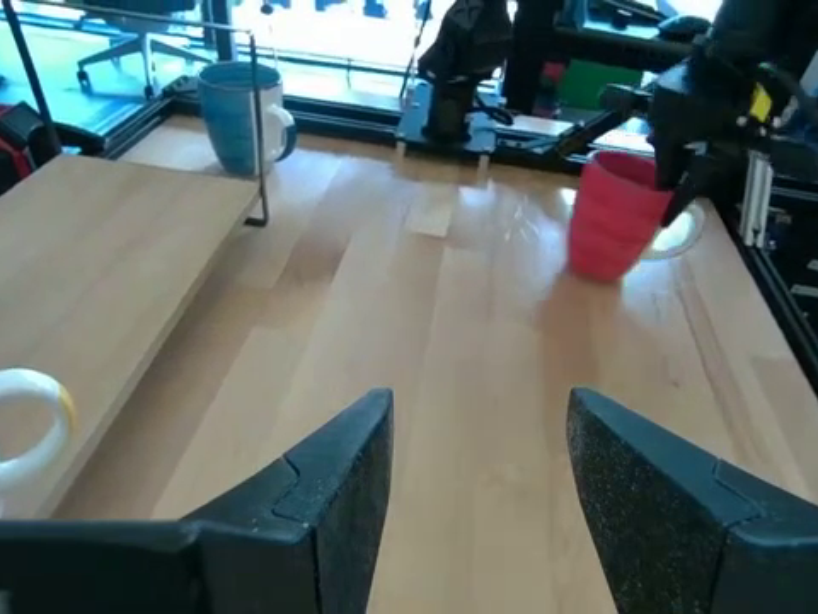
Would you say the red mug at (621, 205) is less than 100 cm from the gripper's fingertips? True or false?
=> True
